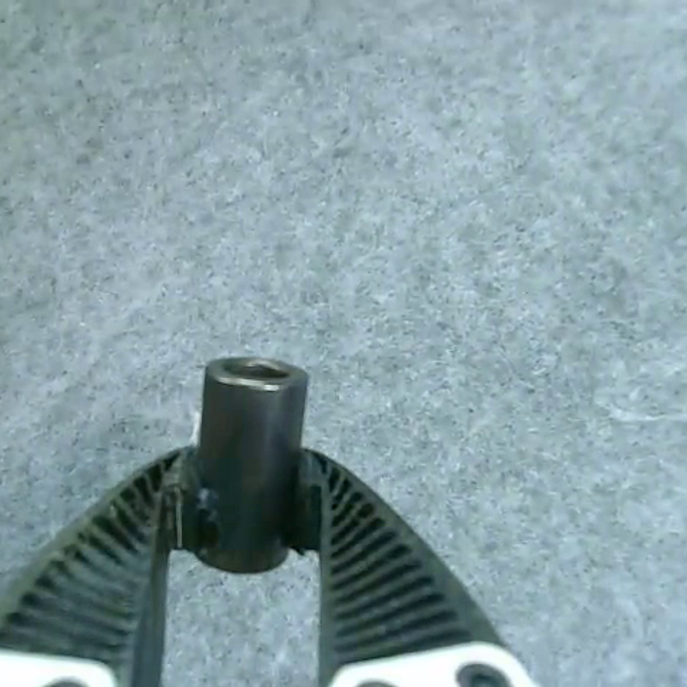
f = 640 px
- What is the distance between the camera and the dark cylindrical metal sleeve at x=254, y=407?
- 11.4 centimeters
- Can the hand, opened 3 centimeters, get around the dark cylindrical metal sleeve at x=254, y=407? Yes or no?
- yes
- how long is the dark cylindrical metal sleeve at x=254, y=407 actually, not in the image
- 4.0 centimeters
